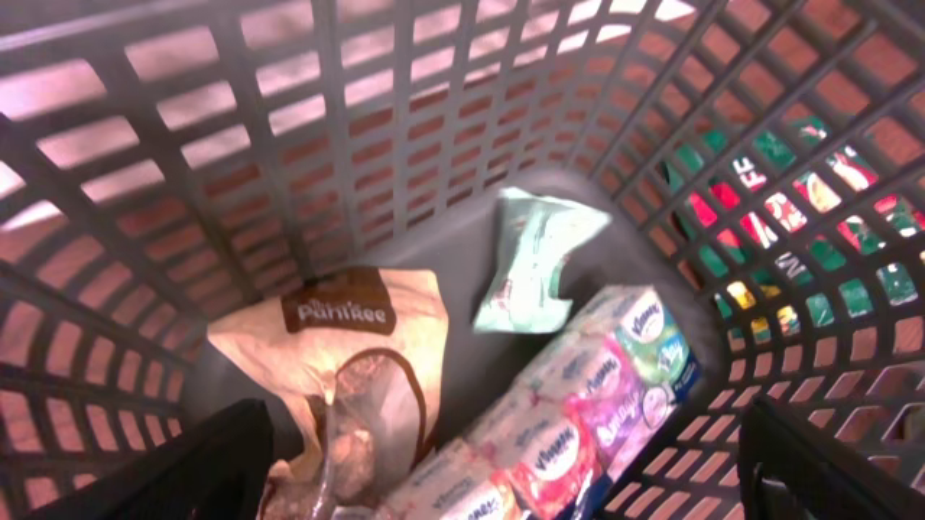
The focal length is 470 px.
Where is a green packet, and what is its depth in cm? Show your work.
Location: (551, 224)
Endpoints: (530, 333), (557, 198)
Apparent size = √((557 − 530)² + (333 − 198)²) = 138 px
True size ≈ 10.7 cm
Distance from the camera = focal length × true size ÷ apparent size = 470 × 10.7 ÷ 138 = 36.4 cm
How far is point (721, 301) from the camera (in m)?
0.35
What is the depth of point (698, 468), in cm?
25.7
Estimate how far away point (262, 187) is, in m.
0.23
